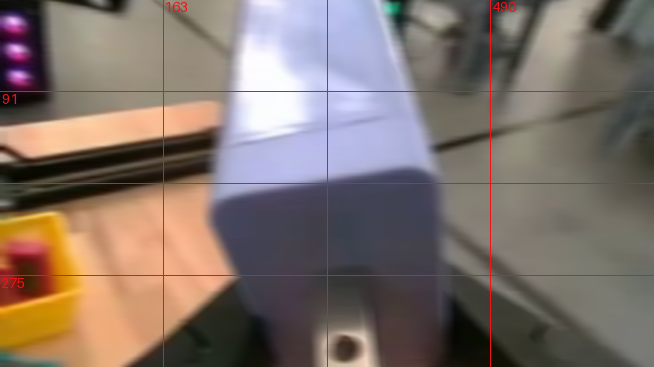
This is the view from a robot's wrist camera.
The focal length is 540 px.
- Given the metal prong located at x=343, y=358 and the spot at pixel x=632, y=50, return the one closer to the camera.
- The metal prong located at x=343, y=358.
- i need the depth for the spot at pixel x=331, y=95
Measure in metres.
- 0.08 meters.
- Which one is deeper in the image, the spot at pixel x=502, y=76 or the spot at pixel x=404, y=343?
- The spot at pixel x=502, y=76.
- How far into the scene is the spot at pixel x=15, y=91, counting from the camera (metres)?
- 2.42 meters.
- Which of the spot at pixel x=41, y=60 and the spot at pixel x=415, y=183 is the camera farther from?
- The spot at pixel x=41, y=60.
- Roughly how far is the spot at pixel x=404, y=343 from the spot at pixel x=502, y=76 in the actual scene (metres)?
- 4.02 meters.
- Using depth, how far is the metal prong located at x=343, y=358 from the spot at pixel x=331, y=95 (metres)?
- 0.04 meters.
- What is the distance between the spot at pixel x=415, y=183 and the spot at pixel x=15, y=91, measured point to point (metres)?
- 2.81 meters.
